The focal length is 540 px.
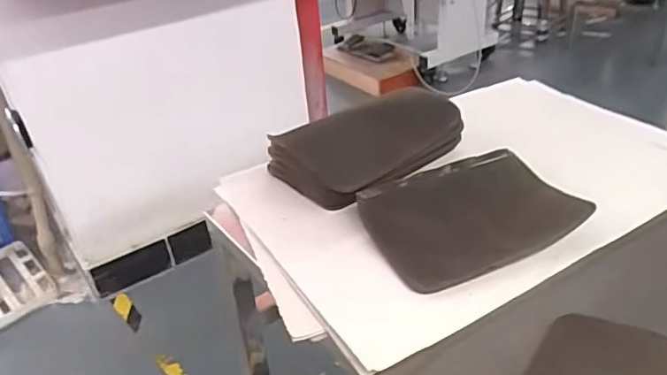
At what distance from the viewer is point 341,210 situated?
0.621 meters

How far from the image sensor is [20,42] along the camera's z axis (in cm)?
127.9

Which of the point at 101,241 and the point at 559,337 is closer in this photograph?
the point at 559,337

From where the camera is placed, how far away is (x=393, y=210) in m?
0.580

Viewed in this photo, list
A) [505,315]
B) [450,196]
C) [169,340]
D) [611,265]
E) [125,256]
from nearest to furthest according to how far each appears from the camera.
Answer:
[505,315], [611,265], [450,196], [169,340], [125,256]

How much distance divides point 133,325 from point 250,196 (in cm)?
105.4

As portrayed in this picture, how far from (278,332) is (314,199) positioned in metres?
0.731

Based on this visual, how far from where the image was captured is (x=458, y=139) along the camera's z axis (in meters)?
0.706

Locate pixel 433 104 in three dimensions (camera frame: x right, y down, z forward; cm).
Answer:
(13.4, -11.2, 72.6)

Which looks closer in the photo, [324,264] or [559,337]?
[559,337]

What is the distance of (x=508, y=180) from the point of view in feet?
2.042

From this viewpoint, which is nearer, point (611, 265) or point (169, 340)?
point (611, 265)

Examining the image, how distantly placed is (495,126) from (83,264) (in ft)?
4.224

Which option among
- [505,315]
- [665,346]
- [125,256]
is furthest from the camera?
[125,256]

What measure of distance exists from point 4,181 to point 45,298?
876 millimetres

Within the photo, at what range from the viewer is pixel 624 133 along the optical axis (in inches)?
28.59

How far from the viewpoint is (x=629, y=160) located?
28.31 inches

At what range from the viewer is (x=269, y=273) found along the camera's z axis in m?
0.540

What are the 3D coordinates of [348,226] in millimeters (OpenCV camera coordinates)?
(16, 43, 583)

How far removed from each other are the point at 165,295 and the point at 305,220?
105.8 centimetres

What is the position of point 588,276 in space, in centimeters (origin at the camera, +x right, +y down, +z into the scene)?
(24.5, 8.5, 51.7)

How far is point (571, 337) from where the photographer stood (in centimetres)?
44.8

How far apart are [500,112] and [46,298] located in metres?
1.445
